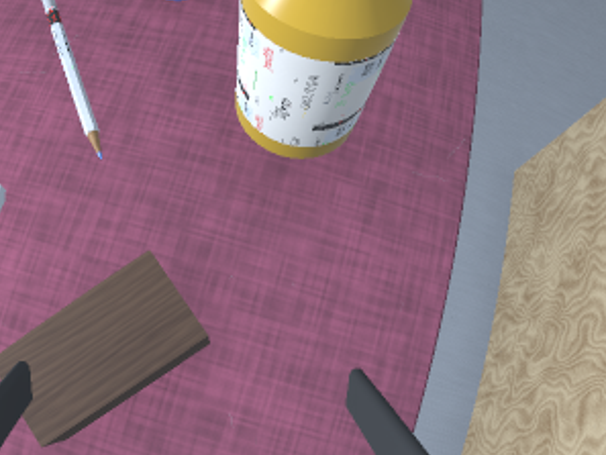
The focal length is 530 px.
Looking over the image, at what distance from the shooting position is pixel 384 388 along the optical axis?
0.855ft

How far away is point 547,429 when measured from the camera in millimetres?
649

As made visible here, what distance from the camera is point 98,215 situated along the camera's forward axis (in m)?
0.265

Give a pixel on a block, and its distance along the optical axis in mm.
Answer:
(103, 349), 207 mm

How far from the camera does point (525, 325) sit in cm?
82.3

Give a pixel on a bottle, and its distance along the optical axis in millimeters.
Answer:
(319, 13), 183 millimeters

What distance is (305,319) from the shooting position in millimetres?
265

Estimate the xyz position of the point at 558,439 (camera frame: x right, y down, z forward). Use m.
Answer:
(0.354, 0.264, 0.617)

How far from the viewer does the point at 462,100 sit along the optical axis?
0.321 meters

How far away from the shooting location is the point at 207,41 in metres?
0.307

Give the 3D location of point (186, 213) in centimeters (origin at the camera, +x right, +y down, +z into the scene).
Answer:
(-6.0, -0.8, 27.2)

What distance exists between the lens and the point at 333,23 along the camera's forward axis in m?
0.186

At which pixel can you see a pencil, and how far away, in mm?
(72, 74), 280 mm
